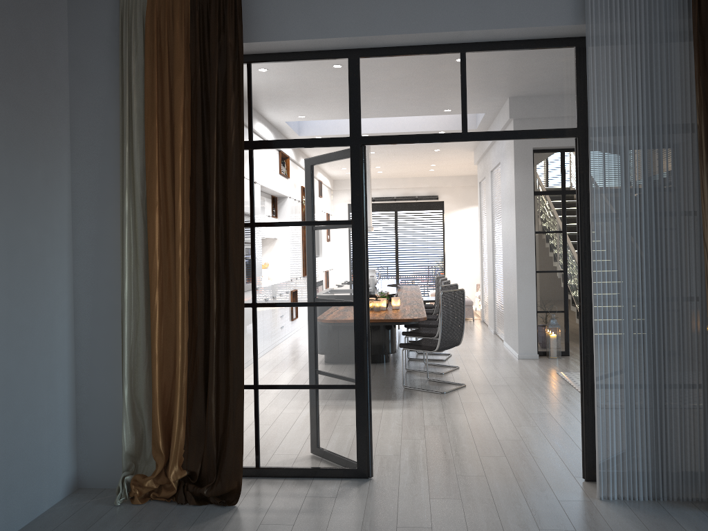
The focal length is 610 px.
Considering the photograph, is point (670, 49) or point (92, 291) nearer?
point (670, 49)

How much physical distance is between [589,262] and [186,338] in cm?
247

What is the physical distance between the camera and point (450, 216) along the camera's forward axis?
16.2 metres

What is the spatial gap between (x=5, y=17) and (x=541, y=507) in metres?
3.89

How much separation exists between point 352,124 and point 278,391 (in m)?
1.75

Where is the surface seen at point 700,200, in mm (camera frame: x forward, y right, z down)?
(3412, 1930, -271)

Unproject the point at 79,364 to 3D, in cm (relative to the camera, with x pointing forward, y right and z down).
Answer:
(380, -170, 71)

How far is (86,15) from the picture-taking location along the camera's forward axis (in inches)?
149

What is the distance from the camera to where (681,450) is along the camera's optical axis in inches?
135

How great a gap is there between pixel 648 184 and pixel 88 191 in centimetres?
333

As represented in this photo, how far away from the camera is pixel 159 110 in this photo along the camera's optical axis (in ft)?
12.2

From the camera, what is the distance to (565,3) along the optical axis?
353 centimetres

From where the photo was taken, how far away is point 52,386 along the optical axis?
3.57 meters

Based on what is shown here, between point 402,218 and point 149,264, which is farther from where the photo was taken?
point 402,218

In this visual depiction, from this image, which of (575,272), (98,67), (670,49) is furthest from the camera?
(575,272)

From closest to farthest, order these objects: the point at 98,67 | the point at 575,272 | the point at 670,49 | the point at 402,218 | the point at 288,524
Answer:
the point at 288,524, the point at 670,49, the point at 98,67, the point at 575,272, the point at 402,218

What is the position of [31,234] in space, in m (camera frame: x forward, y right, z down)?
(3.40, -1.79, -0.09)

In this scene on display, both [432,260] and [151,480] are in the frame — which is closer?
[151,480]

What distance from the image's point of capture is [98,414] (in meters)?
3.79

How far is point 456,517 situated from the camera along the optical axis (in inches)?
129

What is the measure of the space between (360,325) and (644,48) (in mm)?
2307

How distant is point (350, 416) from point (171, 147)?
1.99m

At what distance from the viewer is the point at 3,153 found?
3181 mm
